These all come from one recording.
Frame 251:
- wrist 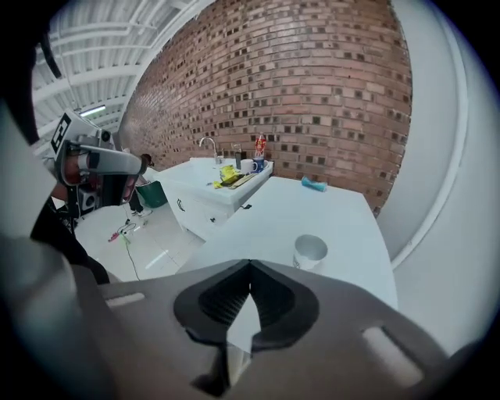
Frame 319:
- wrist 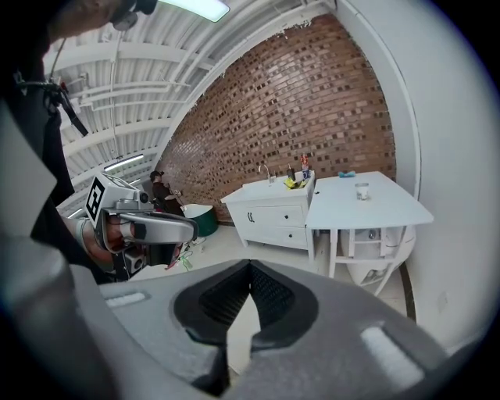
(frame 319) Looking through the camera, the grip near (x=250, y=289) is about 100 millimeters away.
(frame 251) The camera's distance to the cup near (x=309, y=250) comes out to 273 millimeters.
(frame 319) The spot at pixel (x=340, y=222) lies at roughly 441 millimeters from the camera.
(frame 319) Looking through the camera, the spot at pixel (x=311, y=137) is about 1036 millimeters away.
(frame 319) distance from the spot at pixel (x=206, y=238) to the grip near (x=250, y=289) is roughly 2448 millimeters
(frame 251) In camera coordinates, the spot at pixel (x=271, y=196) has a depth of 593 millimeters.
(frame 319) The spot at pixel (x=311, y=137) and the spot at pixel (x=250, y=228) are 1235 millimeters apart.
